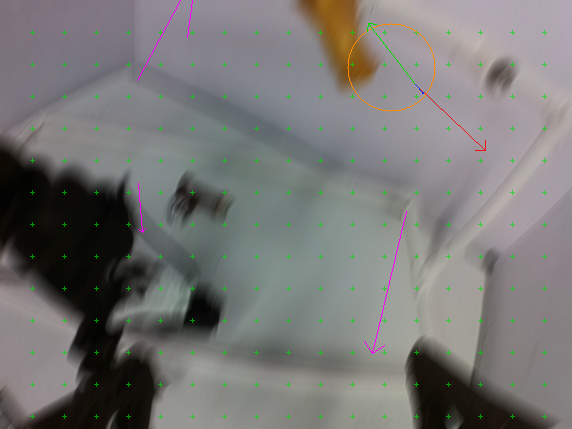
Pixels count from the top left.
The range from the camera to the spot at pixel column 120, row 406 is 7.3 cm.
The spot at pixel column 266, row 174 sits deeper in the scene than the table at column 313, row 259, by 10.6 cm.
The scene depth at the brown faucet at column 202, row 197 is 51.6 cm.
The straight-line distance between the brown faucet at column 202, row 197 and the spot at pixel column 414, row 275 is 40.8 cm.
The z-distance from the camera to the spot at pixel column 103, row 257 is 17.7 cm.
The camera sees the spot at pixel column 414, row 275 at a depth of 52.4 cm.
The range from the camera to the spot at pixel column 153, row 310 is 22.8 cm.
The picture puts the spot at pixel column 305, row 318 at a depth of 43.5 cm.
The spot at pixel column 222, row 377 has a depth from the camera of 35.5 cm.
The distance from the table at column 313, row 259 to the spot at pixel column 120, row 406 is 44.4 cm.
